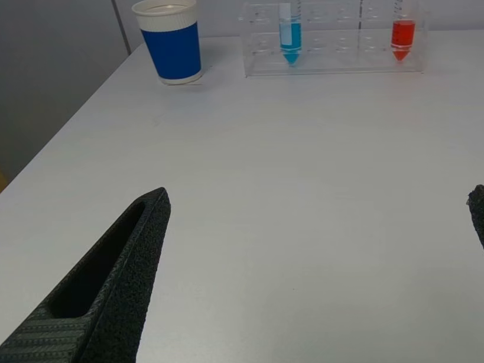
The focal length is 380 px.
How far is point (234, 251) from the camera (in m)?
0.288
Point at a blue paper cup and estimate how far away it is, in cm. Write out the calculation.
Location: (168, 19)
Edges: (146, 43), (198, 39)
Size in the image = √((198 − 146)² + (43 − 39)²) = 52 px
Actual size ≈ 6.5 cm
Distance = focal length × actual size / size in the image = 380 × 6.5 / 52 = 47.5 cm
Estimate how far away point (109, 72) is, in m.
0.763
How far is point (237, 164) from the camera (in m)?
0.371
